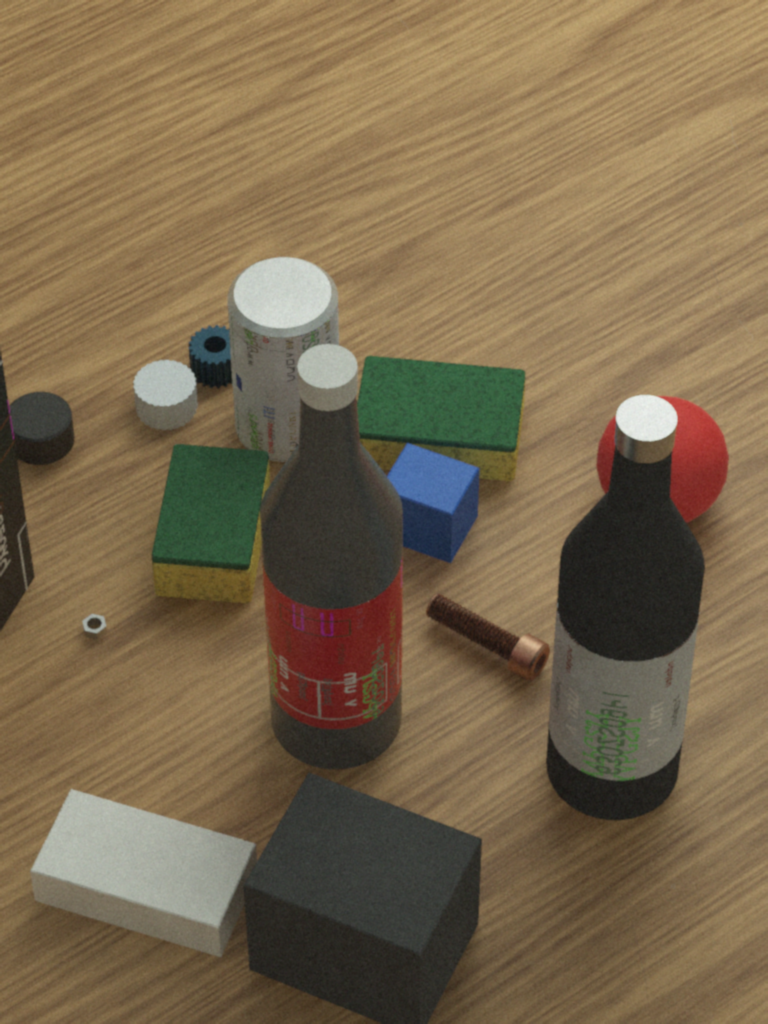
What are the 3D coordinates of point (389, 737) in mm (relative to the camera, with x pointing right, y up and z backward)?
(3, -129, -1714)

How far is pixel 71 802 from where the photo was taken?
166.0cm

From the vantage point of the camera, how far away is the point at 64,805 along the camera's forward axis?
5.441 ft

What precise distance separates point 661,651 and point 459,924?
0.183m

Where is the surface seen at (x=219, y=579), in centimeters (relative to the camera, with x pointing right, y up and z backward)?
(-9.7, -4.0, -177.0)

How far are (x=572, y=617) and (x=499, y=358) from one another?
37.6cm

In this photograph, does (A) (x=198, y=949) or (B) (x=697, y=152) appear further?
(B) (x=697, y=152)

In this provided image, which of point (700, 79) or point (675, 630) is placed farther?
point (700, 79)

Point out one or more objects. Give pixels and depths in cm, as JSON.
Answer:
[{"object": "box", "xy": [144, 872], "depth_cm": 163.0}, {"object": "can", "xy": [273, 344], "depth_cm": 177.0}]

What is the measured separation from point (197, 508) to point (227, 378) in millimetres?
139

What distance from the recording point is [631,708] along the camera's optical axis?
5.267ft

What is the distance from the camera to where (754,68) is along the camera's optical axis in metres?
2.087

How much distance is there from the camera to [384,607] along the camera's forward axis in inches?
63.57

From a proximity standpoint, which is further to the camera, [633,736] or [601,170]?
[601,170]

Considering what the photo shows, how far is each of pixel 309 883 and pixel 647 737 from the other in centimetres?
20.8

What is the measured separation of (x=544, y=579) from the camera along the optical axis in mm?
1799

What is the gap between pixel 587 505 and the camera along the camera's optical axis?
1836 millimetres

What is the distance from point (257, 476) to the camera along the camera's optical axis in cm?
180.1
